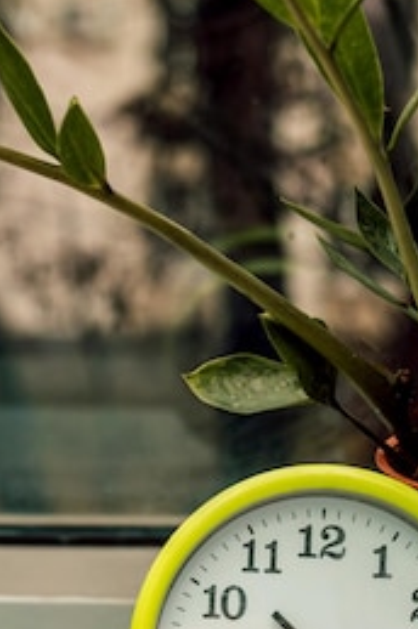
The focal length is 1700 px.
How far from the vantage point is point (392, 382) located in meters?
0.72

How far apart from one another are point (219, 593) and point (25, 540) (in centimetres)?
35

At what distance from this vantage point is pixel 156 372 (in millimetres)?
977

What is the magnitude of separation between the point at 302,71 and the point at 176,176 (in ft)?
0.30

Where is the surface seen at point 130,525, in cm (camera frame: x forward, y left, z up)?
(99, 5, -12)

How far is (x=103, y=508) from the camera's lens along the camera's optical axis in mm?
994

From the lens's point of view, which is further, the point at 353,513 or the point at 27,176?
the point at 27,176

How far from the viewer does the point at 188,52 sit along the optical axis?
0.95 m

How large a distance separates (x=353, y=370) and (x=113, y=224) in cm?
29

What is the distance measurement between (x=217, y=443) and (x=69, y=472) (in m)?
0.09

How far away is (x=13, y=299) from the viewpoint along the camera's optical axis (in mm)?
973

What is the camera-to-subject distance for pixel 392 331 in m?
0.97

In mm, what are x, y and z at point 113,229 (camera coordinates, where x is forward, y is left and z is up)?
(958, 54, 48)

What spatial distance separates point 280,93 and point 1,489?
0.28m

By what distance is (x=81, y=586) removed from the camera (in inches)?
38.1

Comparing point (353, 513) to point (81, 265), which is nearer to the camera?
point (353, 513)

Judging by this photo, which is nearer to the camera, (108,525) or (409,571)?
(409,571)

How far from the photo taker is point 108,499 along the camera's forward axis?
99 cm

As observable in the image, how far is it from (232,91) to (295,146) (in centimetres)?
5

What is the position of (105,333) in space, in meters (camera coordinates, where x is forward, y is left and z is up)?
(0.97, 0.06, -0.01)

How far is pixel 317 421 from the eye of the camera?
0.97 m
